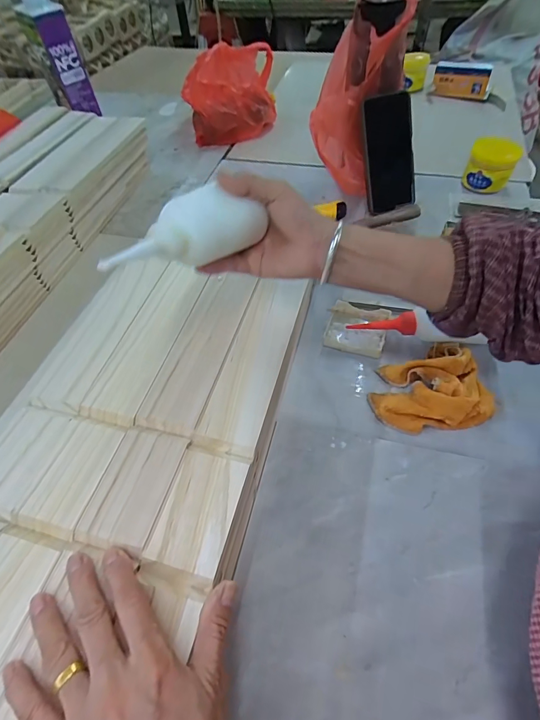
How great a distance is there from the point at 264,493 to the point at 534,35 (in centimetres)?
203.1

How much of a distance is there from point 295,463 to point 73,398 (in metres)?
0.231

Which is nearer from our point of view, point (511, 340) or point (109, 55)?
point (511, 340)

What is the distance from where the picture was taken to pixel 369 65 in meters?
0.579

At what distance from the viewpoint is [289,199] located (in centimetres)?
32.6

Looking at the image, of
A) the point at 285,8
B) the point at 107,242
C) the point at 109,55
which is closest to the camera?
the point at 107,242

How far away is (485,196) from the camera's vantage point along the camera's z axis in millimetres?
662

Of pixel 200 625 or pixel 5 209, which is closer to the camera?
pixel 200 625

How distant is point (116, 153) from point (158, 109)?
40.2 centimetres

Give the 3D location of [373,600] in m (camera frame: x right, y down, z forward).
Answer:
(0.089, 0.206, 0.326)

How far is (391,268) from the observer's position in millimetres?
339

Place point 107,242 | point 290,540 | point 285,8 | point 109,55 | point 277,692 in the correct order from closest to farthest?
point 277,692 < point 290,540 < point 107,242 < point 285,8 < point 109,55

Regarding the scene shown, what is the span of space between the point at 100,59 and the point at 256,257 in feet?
7.806

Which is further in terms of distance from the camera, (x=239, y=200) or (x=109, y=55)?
(x=109, y=55)

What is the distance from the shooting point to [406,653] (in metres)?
0.303

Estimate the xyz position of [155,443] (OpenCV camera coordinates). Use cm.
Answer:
(-9.7, 7.1, 32.5)

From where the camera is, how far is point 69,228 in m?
0.618

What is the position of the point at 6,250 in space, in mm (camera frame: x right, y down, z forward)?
(-362, -150, 524)

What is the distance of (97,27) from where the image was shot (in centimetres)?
202.7

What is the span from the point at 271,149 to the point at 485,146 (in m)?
0.425

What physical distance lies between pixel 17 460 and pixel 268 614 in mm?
253

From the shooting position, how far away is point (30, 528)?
30.0 centimetres

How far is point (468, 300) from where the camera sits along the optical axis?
0.315m
